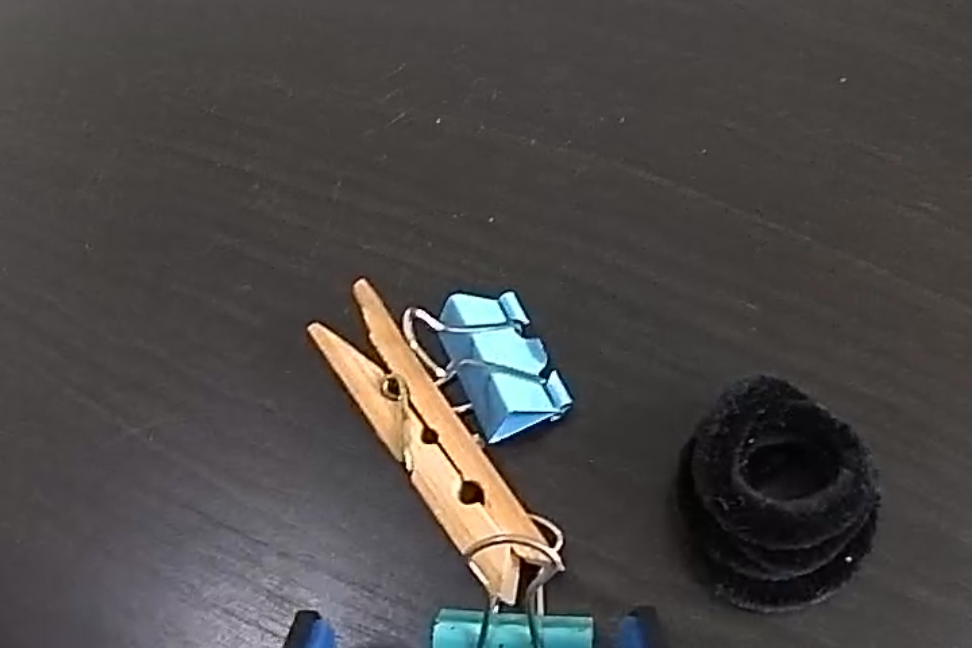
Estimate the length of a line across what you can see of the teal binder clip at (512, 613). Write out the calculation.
Physical span ≈ 2.4 cm
Opposite edges: (439, 610), (590, 618)
Span in pixels = √((590 - 439)² + (618 - 610)²) = 151 px
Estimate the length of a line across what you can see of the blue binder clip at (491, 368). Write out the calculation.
Physical span ≈ 2.8 cm
Opposite edges: (451, 295), (524, 429)
Span in pixels = √((524 - 451)² + (429 - 295)²) = 153 px
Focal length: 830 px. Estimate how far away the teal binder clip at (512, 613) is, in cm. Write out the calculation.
Depth = focal length × physical span / span in pixels = 830 × 2.4 / 151 = 13.2 cm
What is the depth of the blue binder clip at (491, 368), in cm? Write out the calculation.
Depth = focal length × physical span / span in pixels = 830 × 2.8 / 153 = 15.2 cm
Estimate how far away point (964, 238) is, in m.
0.15
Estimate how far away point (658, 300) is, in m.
0.16
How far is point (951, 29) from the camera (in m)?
0.18
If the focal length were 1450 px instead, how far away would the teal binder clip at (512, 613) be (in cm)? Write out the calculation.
Depth = focal length × physical span / span in pixels = 1450 × 2.4 / 151 = 23.0 cm
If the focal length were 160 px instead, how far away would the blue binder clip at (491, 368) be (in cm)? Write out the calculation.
Depth = focal length × physical span / span in pixels = 160 × 2.8 / 153 = 2.9 cm
